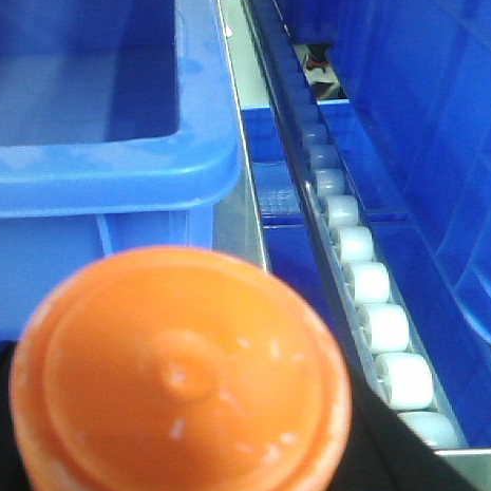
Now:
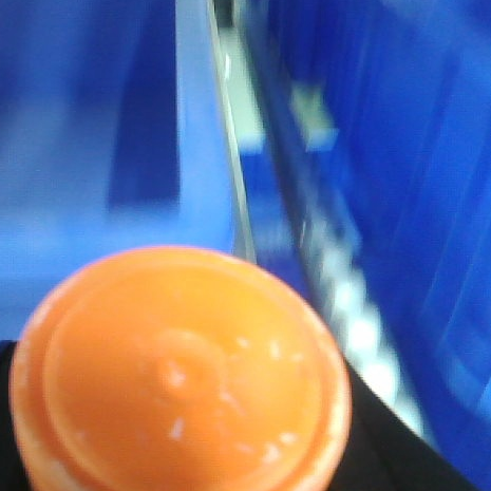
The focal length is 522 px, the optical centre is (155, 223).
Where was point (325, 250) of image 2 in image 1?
[332, 201]
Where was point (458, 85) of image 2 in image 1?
[479, 15]
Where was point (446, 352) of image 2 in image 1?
[458, 301]
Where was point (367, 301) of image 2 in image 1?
[376, 252]
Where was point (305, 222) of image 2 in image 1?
[312, 173]
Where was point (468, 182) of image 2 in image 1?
[487, 121]
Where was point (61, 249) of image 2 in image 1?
[49, 187]
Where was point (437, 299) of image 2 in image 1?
[450, 247]
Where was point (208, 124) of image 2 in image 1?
[209, 54]
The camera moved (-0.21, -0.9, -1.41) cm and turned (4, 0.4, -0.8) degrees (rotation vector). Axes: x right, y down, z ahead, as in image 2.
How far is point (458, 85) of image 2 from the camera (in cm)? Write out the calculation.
In image 1: (479, 15)
Lens distortion: small
With the camera's turn undone = (479, 15) rotated by (-4, -0.4, 0.8) degrees = (469, 61)
Disparity in y = 61 − 85 = -24 px
Pixels from centre = 61 − 223 = -162 px
Depth = (focal length × move down − pixels from centre × move ahead) / disparity = (522 × (-0.9) − (-162) × (-1.41)) / (-24) = (-469.8 − 228.42) / (-24) = -698.22 / (-24) = 29.1 cm
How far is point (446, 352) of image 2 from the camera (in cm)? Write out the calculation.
In image 1: (458, 301)
Lens distortion: small
With the camera's turn undone = (458, 301) rotated by (-4, -0.4, 0.8) degrees = (456, 343)
Disparity in x = 456 − 446 = 10 px
Pixels from centre = 456 − 155 = 301 px
Depth = (focal length × move right − pixels from centre × move ahead) / disparity = (522 × (-0.21) − 301 × (-1.41)) / 10 = (-109.62 − (-424.41)) / 10 = 314.79 / 10 = 31.5 cm
